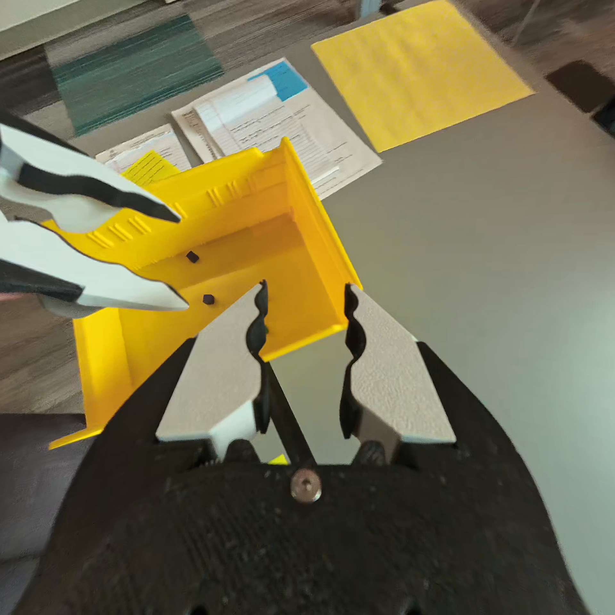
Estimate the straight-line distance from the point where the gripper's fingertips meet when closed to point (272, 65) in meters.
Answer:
0.51

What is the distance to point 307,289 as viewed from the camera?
0.33 metres

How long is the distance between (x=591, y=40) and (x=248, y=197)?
2.38 meters

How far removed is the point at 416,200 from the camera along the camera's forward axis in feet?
1.19

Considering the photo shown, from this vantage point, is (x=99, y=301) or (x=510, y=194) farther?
(x=510, y=194)

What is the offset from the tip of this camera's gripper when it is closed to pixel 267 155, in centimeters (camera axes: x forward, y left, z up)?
(13.0, 4.3, 15.2)

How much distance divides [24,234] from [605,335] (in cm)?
51.4

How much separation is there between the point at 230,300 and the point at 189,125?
31.2 centimetres

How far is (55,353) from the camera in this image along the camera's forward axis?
1.10 meters

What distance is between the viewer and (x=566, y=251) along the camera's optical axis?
329 millimetres

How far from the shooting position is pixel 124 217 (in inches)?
11.07

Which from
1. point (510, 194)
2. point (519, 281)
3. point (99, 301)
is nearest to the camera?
point (99, 301)

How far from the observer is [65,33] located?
5.557 ft

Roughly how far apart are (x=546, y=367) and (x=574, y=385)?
0.03 metres

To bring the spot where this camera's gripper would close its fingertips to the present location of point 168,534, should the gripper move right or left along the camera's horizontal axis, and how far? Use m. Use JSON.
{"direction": "left", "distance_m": 0.024}

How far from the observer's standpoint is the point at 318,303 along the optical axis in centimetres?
32.5

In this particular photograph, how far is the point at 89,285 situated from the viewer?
13.5 cm

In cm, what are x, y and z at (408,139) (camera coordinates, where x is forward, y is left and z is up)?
(39.2, -15.3, 25.4)

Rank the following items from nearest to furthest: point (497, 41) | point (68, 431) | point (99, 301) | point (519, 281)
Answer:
point (99, 301)
point (68, 431)
point (519, 281)
point (497, 41)

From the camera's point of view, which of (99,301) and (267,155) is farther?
(267,155)

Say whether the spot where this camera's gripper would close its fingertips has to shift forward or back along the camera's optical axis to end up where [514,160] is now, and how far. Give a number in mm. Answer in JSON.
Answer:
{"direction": "forward", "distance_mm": 218}

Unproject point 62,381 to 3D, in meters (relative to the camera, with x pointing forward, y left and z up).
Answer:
(1.064, 1.010, -0.305)

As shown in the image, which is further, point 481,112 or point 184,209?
point 481,112

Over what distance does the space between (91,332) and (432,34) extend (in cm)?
70.0

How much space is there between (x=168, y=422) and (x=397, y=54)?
2.045ft

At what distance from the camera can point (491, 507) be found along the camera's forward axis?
0.05 meters

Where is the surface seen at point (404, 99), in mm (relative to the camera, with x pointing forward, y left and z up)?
(414, -155, 334)
